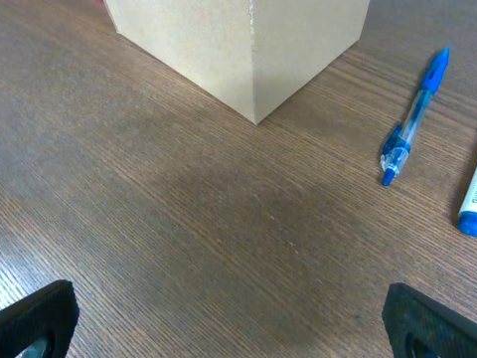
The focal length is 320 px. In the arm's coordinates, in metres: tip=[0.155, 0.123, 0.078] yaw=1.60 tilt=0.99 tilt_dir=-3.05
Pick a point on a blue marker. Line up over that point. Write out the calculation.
Blue marker: at (476, 215)
Spot straight below the gripper: (248, 333)
Error right in the image ≈ 0.130 m
Error up in the image ≈ 0.056 m
Image right, in the arm's axes = (cos(yaw), sin(yaw)) = (cos(1.60), sin(1.60)) = (-0.029, 1.000)
Image up, in the arm's axes = (-sin(yaw), cos(yaw)) = (-1.000, -0.029)
Move = error right × image right + error up × image up = 0.130 × (-0.029, 1.000) + 0.056 × (-1.000, -0.029) = (-0.060, 0.128) m
Target = tip + move = (0.155, 0.123) + (-0.060, 0.128) = (0.095, 0.251) m
Length of the move = √((-0.060)² + 0.128²) = 0.141 m
Already lined up (within 0.02 m)? 0.141 ≥ 0.02, so no
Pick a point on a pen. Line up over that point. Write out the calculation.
Pen: at (397, 148)
Spot straight below the gripper: (248, 333)
Error right in the image ≈ 0.102 m
Error up in the image ≈ 0.109 m
Image right, in the arm's axes = (cos(yaw), sin(yaw)) = (cos(1.60), sin(1.60)) = (-0.029, 1.000)
Image up, in the arm's axes = (-sin(yaw), cos(yaw)) = (-1.000, -0.029)
Move = error right × image right + error up × image up = 0.102 × (-0.029, 1.000) + 0.109 × (-1.000, -0.029) = (-0.112, 0.099) m
Target = tip + move = (0.155, 0.123) + (-0.112, 0.099) = (0.043, 0.222) m
Length of the move = √((-0.112)² + 0.099²) = 0.149 m
Already lined up (within 0.02 m)? 0.149 ≥ 0.02, so no
